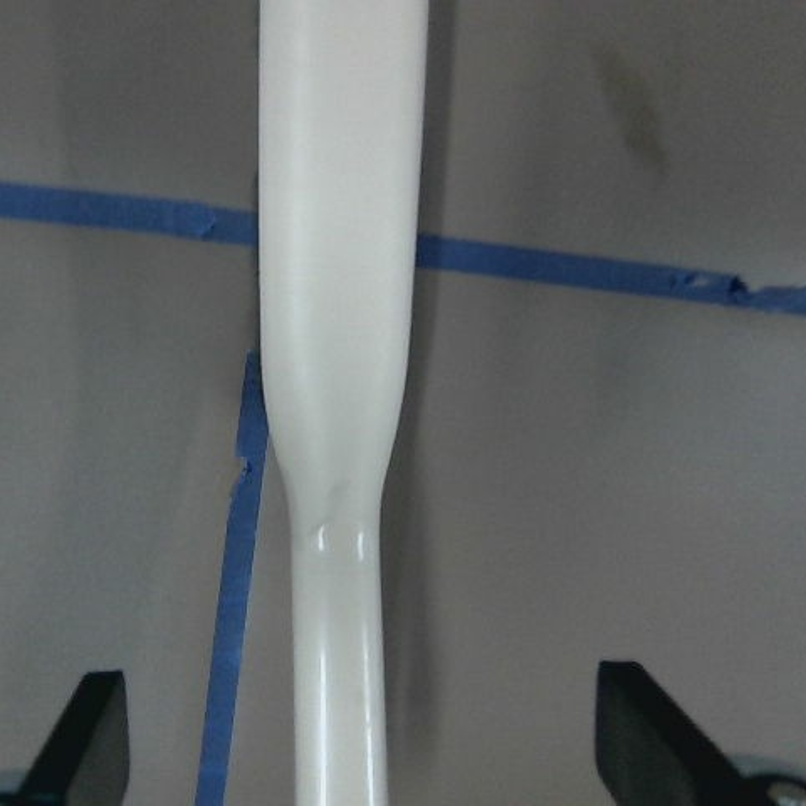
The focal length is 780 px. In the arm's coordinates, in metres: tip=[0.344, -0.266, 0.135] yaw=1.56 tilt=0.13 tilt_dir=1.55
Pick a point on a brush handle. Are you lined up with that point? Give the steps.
Brush handle: at (340, 59)
Going straight down, the gripper lands at: (313, 586)
Gap right in the picture ≈ 0.010 m
Gap up in the picture ≈ 0.138 m
Picture right, in the arm's axes = (cos(yaw), sin(yaw)) = (cos(1.56), sin(1.56)) = (0.011, 1.000)
Picture up, in the arm's axes = (-sin(yaw), cos(yaw)) = (-1.000, 0.011)
Move = gap right × picture right + gap up × picture up = 0.010 × (0.011, 1.000) + 0.138 × (-1.000, 0.011) = (-0.138, 0.012) m
Goal = tip + move = (0.344, -0.266) + (-0.138, 0.012) = (0.206, -0.254) m
Length of the move = √((-0.138)² + 0.012²) = 0.139 m
Lined up (within 0.02 m)? 0.139 ≥ 0.02, so no
